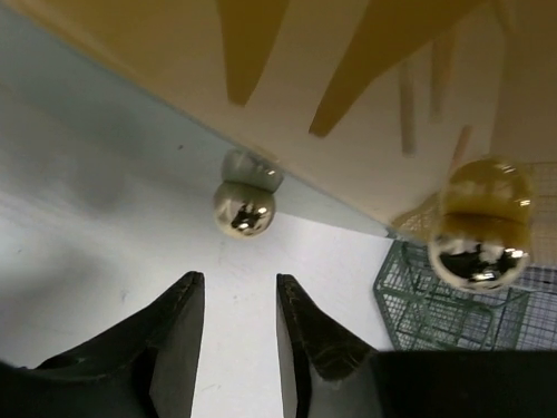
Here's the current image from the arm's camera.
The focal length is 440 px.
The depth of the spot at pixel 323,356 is 7.7cm.
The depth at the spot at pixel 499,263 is 10.9cm.
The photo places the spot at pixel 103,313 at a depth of 18.2cm.
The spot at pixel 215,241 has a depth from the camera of 23.4cm.
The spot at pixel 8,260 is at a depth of 14.8cm.
